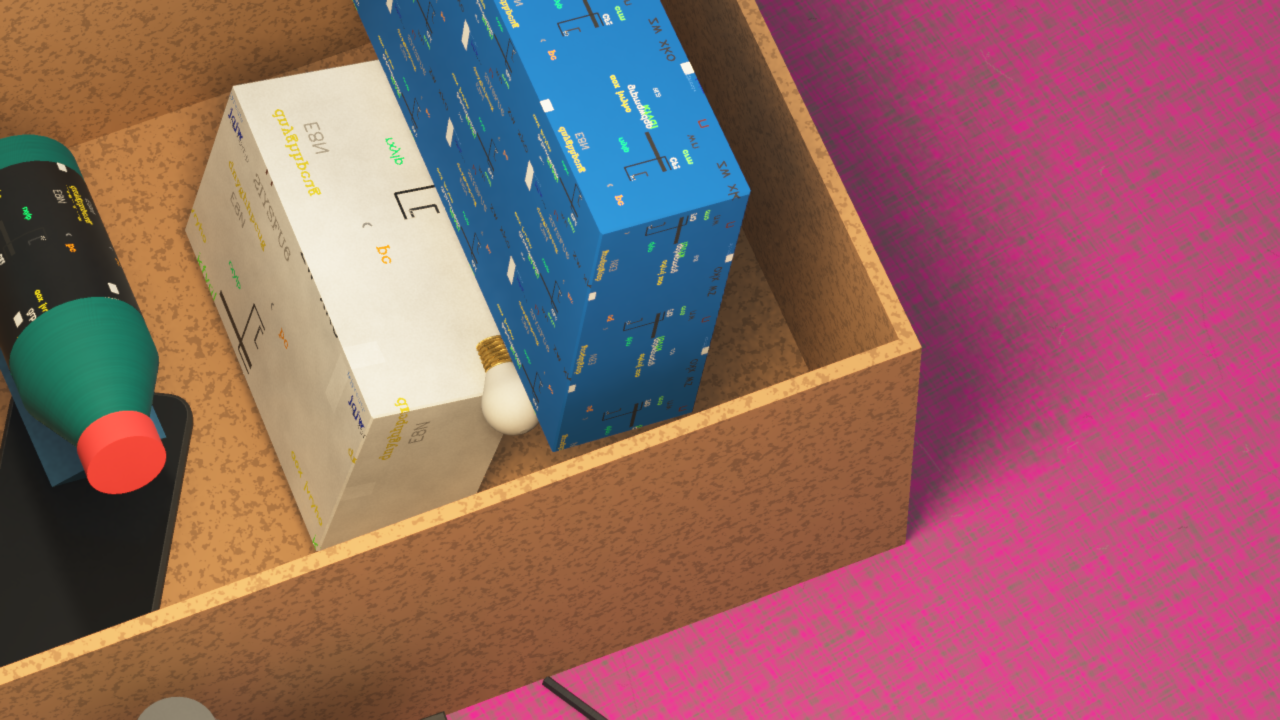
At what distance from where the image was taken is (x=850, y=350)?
1885 millimetres

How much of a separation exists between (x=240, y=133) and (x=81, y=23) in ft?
0.297

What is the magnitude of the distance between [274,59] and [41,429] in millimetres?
203

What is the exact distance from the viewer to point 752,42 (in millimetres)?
1861

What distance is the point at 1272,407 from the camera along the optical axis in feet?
6.465

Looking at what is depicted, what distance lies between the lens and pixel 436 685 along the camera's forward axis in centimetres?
188.6

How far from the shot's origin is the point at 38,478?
6.400 feet

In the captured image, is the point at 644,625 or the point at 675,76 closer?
the point at 675,76

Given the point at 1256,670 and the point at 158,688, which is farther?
the point at 1256,670

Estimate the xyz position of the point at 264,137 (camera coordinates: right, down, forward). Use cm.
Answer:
(-14.5, -8.6, 189.9)

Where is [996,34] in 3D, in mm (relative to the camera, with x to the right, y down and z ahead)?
(148, -135, 2051)

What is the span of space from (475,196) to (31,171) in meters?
0.171

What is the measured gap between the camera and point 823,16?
205.6cm

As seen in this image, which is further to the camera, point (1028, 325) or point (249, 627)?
point (1028, 325)

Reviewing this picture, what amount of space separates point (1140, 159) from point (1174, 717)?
0.814ft

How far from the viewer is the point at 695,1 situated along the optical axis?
193.7 centimetres

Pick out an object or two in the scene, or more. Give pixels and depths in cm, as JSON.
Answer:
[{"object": "box", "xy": [345, 299], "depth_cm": 186.8}, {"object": "bulb", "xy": [504, 391], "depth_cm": 184.6}]

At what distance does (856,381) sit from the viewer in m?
1.797
